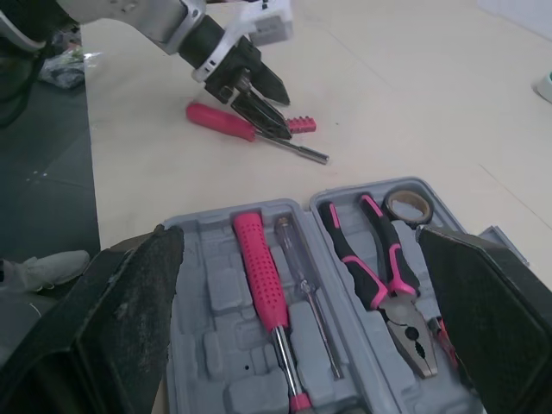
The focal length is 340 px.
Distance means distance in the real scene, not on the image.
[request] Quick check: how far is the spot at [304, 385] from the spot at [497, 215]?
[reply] 25.2 cm
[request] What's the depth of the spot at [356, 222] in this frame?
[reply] 30.1 cm
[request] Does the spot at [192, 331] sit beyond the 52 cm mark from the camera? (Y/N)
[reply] N
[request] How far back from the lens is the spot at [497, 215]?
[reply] 32.5 cm
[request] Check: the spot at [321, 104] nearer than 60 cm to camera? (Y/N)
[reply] Y
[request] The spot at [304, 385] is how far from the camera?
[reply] 20.9 cm
